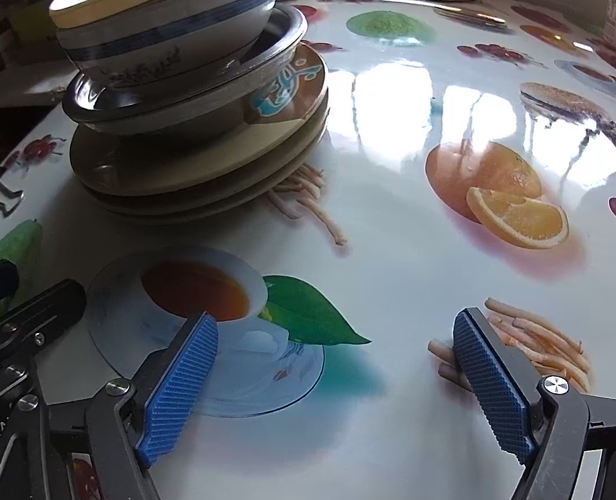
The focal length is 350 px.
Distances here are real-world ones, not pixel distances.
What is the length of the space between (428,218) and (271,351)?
87mm

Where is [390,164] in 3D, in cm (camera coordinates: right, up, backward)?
(4.1, 4.3, -16.9)

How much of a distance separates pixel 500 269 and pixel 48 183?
0.272 m

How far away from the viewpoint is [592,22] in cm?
37.3

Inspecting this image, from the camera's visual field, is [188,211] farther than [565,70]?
No

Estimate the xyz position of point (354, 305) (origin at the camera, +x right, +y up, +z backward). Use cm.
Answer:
(1.7, -2.1, -12.8)

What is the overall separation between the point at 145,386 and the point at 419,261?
10.8 cm

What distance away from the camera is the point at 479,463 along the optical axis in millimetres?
89

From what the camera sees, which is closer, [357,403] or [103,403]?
[103,403]

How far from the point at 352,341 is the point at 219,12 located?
0.129 metres

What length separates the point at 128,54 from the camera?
0.331 feet

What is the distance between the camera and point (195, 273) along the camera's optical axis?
14.2cm

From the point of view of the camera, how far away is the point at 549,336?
11.0 centimetres

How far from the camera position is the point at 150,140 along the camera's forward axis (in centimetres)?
14.4

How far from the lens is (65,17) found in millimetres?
85

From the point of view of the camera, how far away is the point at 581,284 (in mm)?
119

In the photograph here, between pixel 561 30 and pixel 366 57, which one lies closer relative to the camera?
pixel 366 57
